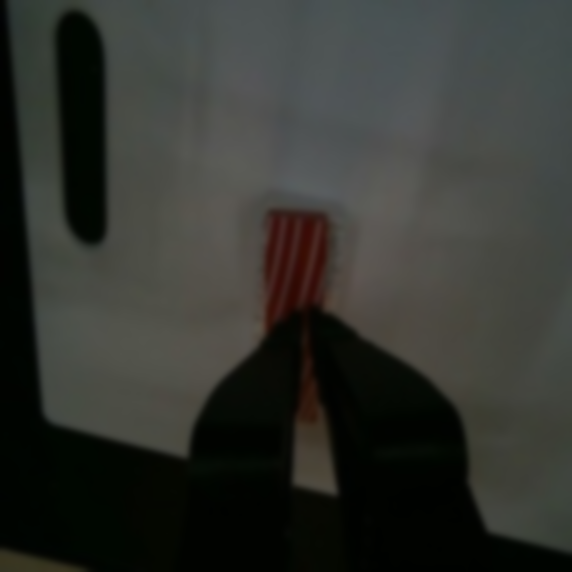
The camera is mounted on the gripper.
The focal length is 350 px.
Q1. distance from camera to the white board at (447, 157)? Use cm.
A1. ~16.4 cm

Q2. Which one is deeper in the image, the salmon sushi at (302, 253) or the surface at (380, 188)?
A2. The surface at (380, 188)

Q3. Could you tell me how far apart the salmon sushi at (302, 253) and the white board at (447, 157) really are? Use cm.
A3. ~7.9 cm

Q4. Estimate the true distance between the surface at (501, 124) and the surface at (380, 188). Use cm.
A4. ~5.6 cm

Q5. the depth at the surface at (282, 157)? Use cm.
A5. ~17.3 cm

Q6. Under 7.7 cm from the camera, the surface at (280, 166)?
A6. No

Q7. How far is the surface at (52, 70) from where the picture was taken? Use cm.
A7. ~17.4 cm

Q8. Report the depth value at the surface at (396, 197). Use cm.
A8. ~17.2 cm

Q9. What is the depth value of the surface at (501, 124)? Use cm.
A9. ~15.7 cm

